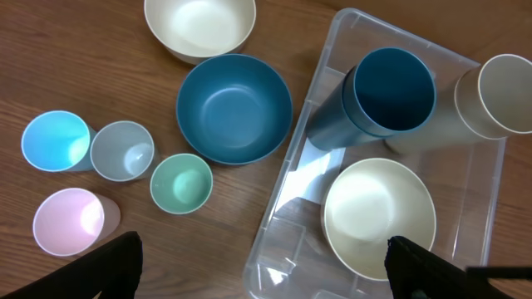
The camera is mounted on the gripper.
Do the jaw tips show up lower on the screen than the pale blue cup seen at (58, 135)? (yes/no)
yes

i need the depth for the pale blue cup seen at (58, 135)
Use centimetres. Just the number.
37.2

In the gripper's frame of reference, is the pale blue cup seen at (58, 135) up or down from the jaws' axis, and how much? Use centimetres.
7.3 down

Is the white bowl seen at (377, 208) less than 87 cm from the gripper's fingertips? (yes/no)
yes

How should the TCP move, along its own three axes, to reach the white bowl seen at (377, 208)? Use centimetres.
18.6 right; 21.4 down; 29.3 forward

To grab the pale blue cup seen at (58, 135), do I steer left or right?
left

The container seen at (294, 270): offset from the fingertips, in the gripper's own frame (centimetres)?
4.3 right; 28.1 down; 22.4 forward

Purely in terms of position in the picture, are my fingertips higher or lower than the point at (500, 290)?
higher

